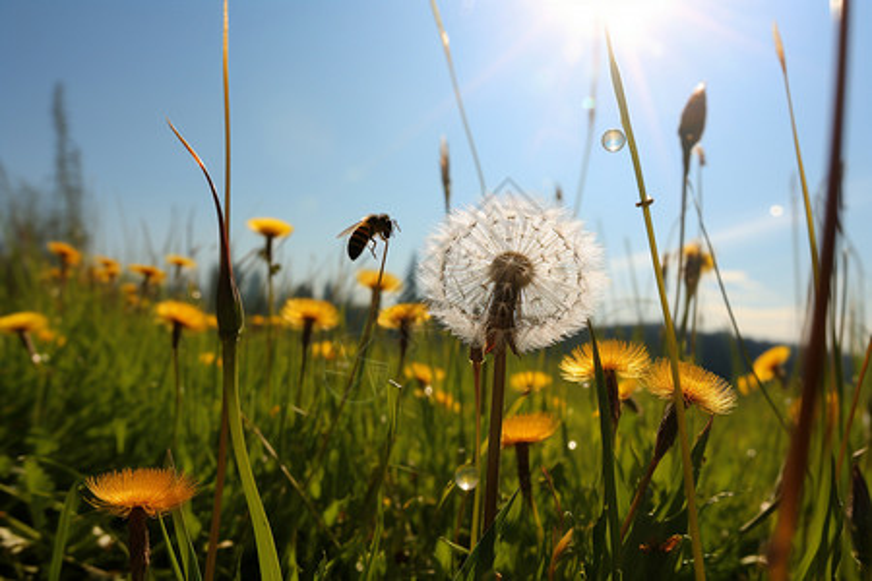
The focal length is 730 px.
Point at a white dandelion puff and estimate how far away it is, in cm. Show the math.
Position in the image: (512, 274)
Edge pixels: (419, 270), (605, 277)
Size in pixels = √((605 - 419)² + (277 - 270)²) = 186 px
Physical size ≈ 4.8 cm
Depth = focal length · physical size / size in pixels = 730 · 4.8 / 186 = 18.8 cm
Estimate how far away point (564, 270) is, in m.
0.189
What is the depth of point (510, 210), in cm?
19.9
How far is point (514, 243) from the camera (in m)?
0.189
